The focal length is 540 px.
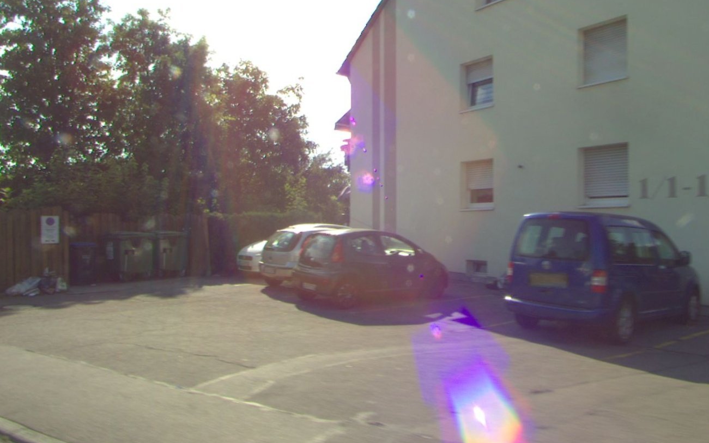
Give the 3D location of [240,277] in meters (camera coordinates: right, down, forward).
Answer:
(-3.31, 1.55, 15.93)

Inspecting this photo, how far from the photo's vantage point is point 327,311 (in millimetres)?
10293

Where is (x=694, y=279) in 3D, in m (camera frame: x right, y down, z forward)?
(6.06, 1.00, 9.15)

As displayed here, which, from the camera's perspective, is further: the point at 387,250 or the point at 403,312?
the point at 387,250

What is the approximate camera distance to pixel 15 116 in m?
21.7

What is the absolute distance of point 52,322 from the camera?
28.3ft

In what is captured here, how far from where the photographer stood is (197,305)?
10.6m

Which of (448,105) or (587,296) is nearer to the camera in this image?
(587,296)

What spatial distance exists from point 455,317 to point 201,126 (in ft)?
56.2

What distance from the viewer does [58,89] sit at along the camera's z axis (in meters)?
22.2

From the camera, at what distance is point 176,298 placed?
1167 cm

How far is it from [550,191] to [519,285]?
5.54 meters

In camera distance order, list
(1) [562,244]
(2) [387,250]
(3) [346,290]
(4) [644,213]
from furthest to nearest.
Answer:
(2) [387,250], (4) [644,213], (3) [346,290], (1) [562,244]

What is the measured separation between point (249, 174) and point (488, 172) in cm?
2013

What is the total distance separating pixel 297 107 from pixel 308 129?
2440 millimetres

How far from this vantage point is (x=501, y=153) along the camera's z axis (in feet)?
45.4

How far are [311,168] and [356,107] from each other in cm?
1301

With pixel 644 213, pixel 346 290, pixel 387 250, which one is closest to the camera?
pixel 346 290

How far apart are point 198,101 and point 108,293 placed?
49.8 feet

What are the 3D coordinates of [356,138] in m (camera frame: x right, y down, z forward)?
(0.10, -2.80, 18.79)

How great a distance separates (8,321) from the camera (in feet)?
28.5

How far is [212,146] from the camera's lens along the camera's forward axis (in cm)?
2457

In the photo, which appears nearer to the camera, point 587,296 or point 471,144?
point 587,296
